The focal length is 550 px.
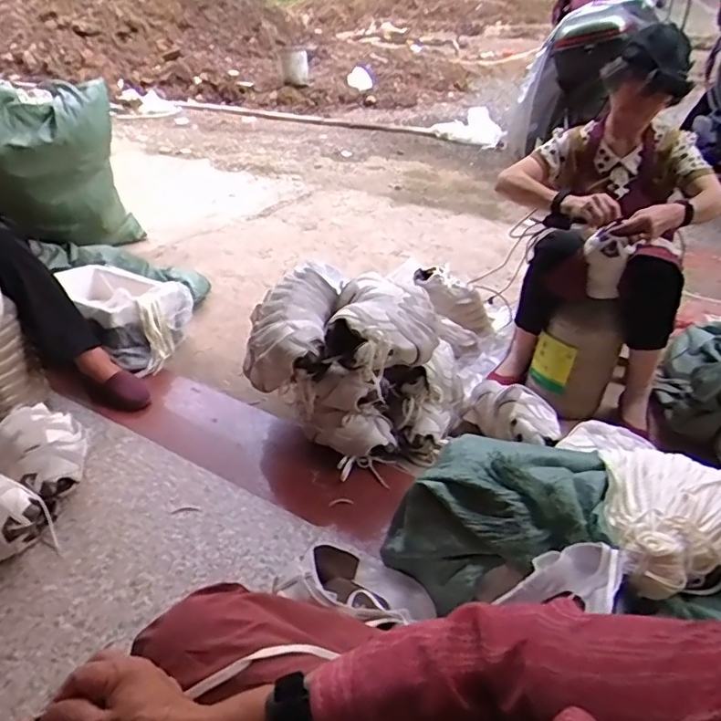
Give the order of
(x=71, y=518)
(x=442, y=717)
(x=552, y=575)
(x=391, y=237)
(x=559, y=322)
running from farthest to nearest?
1. (x=391, y=237)
2. (x=559, y=322)
3. (x=71, y=518)
4. (x=552, y=575)
5. (x=442, y=717)

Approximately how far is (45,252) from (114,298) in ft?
2.489

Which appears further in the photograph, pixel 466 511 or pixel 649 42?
pixel 649 42

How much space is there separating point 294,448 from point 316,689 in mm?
892

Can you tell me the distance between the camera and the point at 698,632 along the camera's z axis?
0.899ft

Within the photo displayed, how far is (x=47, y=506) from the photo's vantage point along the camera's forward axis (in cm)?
104.5

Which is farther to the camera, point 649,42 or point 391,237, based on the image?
point 391,237

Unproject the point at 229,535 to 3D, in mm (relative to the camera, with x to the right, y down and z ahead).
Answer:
(-254, 339, 1069)

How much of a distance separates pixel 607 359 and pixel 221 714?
133.4 centimetres

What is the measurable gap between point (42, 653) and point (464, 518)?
712 mm

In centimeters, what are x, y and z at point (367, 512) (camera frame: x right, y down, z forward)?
(1.4, 31.4, 114.1)

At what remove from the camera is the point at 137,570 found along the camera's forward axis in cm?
100.2

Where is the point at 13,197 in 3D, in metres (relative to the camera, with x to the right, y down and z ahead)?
(-1.200, -0.563, 1.906)

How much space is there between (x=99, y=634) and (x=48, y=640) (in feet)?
0.269

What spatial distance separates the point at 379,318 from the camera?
110.3 centimetres

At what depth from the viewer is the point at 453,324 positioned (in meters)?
1.723

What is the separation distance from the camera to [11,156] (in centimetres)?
181.3

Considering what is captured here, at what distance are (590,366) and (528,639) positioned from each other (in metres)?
1.237

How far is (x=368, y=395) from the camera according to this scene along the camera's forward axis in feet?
3.747

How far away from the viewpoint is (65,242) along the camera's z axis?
2072 mm

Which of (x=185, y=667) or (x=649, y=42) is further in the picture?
(x=649, y=42)

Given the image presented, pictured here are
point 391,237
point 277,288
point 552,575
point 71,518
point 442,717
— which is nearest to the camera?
point 442,717

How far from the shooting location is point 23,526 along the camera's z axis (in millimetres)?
966
